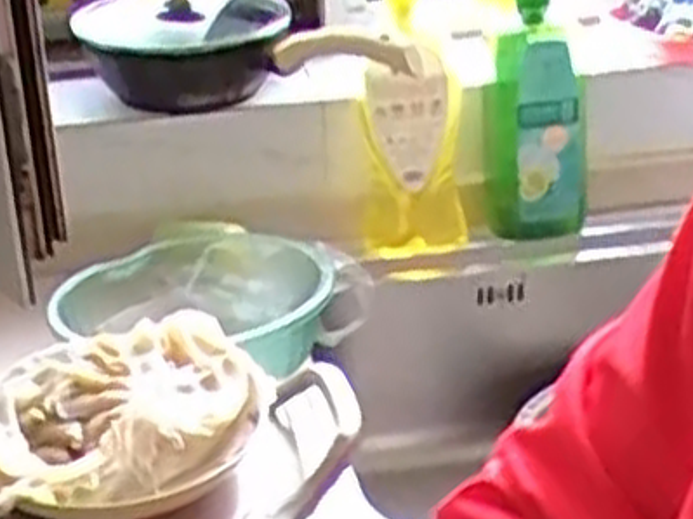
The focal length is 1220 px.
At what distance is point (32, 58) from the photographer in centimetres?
76.1

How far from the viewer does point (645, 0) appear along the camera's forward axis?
4.017ft

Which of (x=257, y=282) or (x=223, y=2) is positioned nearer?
(x=257, y=282)

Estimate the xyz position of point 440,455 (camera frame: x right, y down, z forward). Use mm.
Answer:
(83, 174, 1090)

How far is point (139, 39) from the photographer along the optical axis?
1020mm

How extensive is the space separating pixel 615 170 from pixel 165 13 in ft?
1.416

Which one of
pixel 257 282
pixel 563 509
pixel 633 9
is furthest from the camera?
pixel 633 9

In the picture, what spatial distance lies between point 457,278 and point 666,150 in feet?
0.794

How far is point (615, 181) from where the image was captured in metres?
1.128

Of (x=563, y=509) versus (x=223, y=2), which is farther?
(x=223, y=2)

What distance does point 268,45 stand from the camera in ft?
3.389

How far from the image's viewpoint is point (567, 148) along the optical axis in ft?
3.597

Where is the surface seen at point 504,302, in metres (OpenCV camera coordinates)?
(0.142, 0.039, 1.109)

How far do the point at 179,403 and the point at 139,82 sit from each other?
0.391 m

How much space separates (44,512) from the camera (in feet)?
2.053

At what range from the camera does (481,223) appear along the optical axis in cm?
110.9

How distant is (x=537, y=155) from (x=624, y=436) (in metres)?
0.731

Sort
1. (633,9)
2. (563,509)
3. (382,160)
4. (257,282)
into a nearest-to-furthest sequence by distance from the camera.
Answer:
(563,509)
(257,282)
(382,160)
(633,9)

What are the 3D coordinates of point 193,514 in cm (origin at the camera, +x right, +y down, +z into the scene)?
(-8.1, 13.5, 64.5)

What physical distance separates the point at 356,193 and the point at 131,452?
0.546 m

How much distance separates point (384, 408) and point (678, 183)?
354 millimetres

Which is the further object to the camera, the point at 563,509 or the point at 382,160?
the point at 382,160

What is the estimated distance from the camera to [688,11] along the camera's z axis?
3.984 feet
